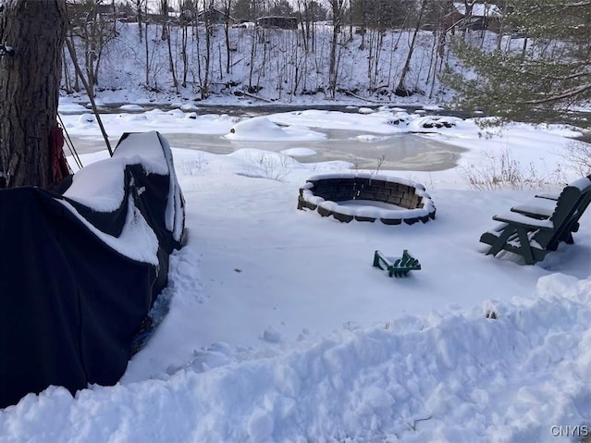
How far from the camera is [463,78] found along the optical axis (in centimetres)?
853

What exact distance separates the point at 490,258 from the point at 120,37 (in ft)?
124

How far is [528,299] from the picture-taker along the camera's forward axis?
11.9 ft

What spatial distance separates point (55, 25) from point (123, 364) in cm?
319

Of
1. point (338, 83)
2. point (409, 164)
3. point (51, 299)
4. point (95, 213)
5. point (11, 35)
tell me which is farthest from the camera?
point (338, 83)

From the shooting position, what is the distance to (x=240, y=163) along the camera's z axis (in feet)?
40.8

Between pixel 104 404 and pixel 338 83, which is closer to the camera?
pixel 104 404

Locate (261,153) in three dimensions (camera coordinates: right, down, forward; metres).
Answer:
(-1.05, -2.11, 14.58)

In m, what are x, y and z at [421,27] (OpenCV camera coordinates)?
(10.58, -16.34, 39.82)

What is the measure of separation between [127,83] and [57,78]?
32177 millimetres

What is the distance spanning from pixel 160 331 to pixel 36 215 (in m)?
1.38

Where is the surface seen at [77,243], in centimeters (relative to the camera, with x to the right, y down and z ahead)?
(-110, 11, 238)

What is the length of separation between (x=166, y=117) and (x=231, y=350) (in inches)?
844

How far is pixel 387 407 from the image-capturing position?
2.56m

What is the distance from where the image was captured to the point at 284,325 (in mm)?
3547

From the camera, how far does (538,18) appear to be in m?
7.74

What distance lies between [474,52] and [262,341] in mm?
7148

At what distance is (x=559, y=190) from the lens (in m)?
8.80

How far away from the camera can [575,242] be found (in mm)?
5636

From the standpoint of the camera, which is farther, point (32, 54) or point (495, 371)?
point (32, 54)

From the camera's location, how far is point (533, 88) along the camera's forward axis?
323 inches

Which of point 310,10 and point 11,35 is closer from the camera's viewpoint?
point 11,35

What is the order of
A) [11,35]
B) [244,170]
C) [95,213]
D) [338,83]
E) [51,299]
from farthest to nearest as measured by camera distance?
[338,83], [244,170], [11,35], [95,213], [51,299]
